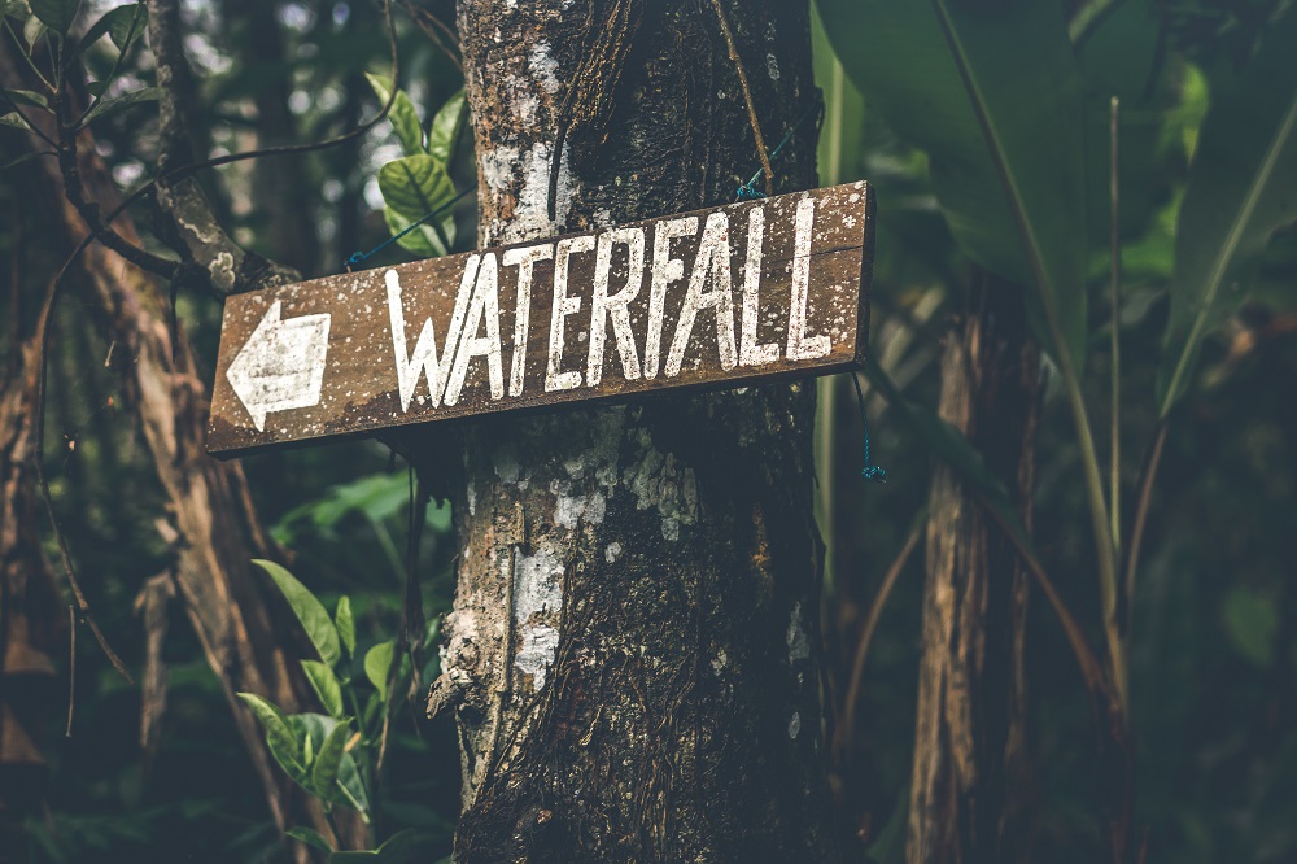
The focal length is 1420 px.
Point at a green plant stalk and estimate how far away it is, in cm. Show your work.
Position in the image: (1116, 314)
Opposite edges: (1116, 96), (1119, 559)
Apparent size = sqrt((1119 - 1116)^2 + (559 - 96)^2) = 463 px
Real size ≈ 60.0 cm
Distance from the camera = focal length * real size / apparent size = 1420 * 60.0 / 463 = 184.0 cm
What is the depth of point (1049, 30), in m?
1.672
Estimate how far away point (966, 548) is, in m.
1.890
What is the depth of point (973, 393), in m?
1.930
